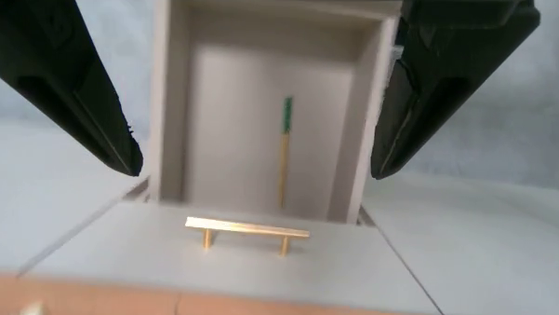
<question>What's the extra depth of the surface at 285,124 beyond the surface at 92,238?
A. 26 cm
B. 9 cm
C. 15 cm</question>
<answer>A</answer>
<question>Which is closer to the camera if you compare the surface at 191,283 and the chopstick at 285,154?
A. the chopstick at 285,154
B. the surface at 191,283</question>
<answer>B</answer>
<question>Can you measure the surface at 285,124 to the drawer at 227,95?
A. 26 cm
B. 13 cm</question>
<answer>B</answer>
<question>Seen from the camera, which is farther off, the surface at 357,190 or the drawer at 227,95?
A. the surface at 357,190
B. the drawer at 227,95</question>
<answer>B</answer>
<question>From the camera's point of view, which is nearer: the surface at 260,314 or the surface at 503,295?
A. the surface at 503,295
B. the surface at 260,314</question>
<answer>B</answer>
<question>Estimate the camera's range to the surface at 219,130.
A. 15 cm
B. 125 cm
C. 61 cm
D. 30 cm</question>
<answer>C</answer>
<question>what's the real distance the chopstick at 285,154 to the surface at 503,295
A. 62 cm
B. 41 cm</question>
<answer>B</answer>
